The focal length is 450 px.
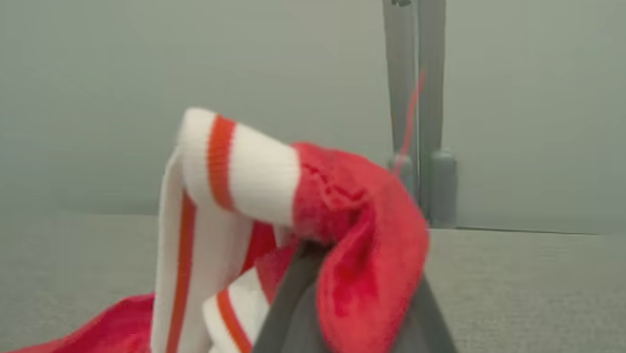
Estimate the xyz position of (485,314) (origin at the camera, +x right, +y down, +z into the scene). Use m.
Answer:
(0.112, 0.090, 0.287)

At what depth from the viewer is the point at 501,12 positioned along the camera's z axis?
1.555 feet

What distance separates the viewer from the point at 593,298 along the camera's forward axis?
284mm

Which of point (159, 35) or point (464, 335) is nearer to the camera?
point (464, 335)

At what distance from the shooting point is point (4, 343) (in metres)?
0.329

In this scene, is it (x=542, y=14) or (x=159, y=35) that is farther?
(x=159, y=35)

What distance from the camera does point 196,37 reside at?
58.5 centimetres

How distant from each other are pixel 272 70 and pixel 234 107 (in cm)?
9.0

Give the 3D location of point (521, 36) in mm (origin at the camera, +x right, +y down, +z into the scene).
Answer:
(238, -159, 484)

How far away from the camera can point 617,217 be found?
23.32 inches

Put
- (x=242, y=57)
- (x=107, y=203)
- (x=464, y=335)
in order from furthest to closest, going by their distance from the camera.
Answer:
(x=107, y=203)
(x=242, y=57)
(x=464, y=335)

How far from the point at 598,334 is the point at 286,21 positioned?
1.470ft

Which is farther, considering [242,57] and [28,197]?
[28,197]

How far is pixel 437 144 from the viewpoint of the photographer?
0.599 m

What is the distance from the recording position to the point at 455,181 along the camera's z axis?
618 mm

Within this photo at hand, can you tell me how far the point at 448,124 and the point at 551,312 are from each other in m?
0.336

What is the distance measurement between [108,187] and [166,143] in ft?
0.580

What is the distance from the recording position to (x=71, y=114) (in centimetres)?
72.3

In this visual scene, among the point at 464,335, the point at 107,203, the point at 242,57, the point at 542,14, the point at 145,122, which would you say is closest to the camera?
the point at 464,335

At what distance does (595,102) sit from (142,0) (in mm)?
576

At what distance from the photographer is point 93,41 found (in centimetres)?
62.6

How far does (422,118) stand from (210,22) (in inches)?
11.86

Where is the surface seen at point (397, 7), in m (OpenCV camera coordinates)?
(0.097, -0.194, 0.497)
